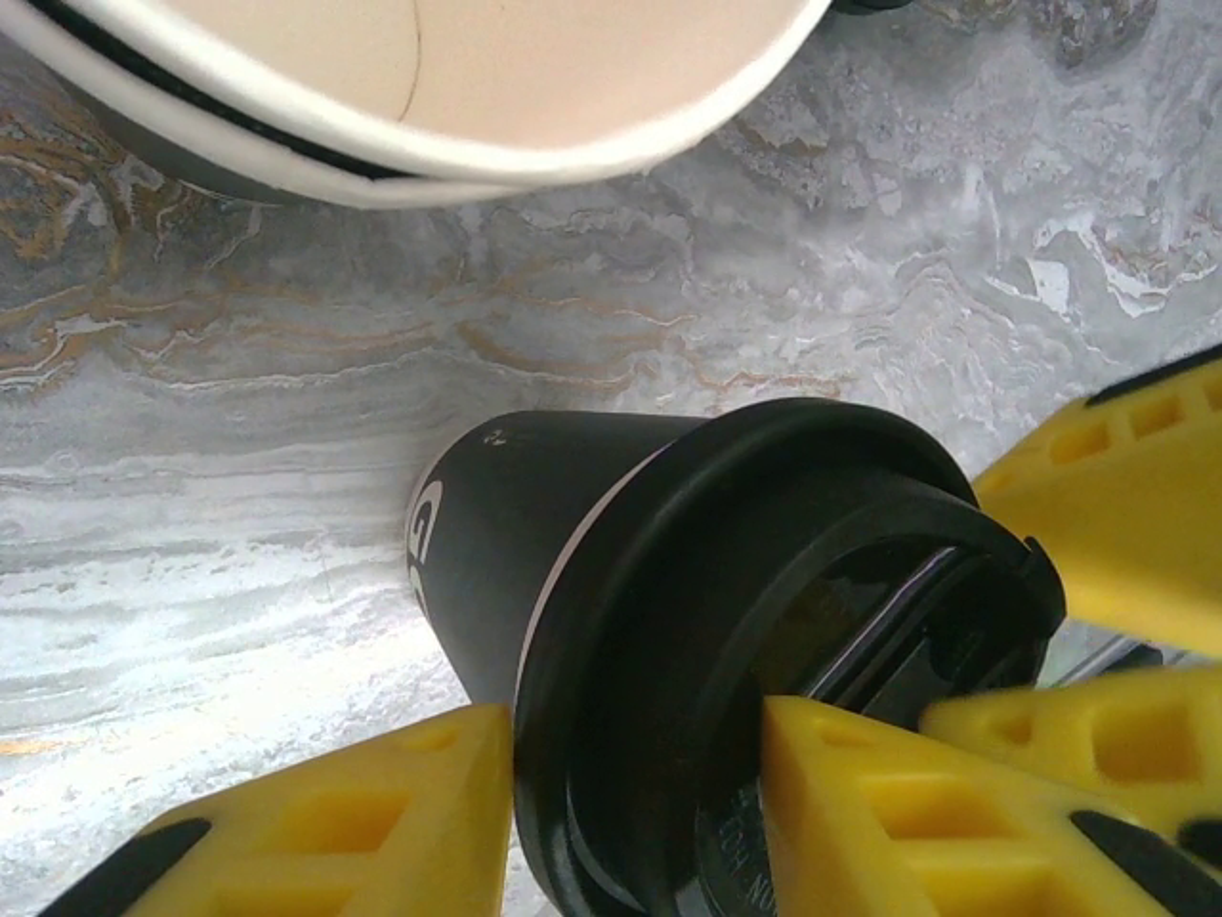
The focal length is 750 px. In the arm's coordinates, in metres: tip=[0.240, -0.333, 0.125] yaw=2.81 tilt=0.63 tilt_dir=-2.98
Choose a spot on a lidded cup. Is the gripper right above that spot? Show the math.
Lidded cup: at (497, 554)
Spot straight below the gripper: (631, 741)
Error right in the picture ~ -0.001 m
Error up in the picture ~ 0.015 m
Picture right, in the arm's axes = (cos(yaw), sin(yaw)) = (cos(2.81), sin(2.81)) = (-0.946, 0.326)
Picture up, in the arm's axes = (-sin(yaw), cos(yaw)) = (-0.326, -0.946)
Move = error right * picture right + error up * picture up = -0.001 * (-0.946, 0.326) + 0.015 * (-0.326, -0.946) = (-0.004, -0.015) m
New position = tip + move = (0.240, -0.333) + (-0.004, -0.015) = (0.236, -0.348) m
Length of the move = sqrt((-0.004)**2 + (-0.015)**2) = 0.016 m
Lined up (within 0.02 m)? 0.016 < 0.02, so yes
